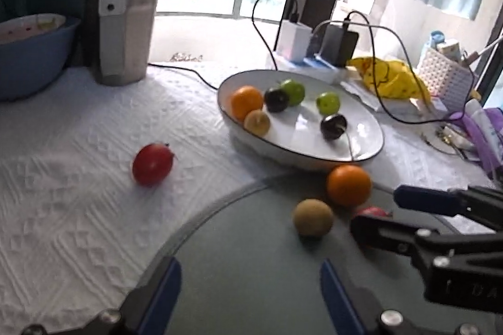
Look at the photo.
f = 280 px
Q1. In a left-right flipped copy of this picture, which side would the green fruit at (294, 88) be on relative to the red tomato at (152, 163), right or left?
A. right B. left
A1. B

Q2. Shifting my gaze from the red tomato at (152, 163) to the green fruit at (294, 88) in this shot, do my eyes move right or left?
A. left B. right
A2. B

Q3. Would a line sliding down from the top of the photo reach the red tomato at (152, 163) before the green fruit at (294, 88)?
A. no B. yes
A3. A

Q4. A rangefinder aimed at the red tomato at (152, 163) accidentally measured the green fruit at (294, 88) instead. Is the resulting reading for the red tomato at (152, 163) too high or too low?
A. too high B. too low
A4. A

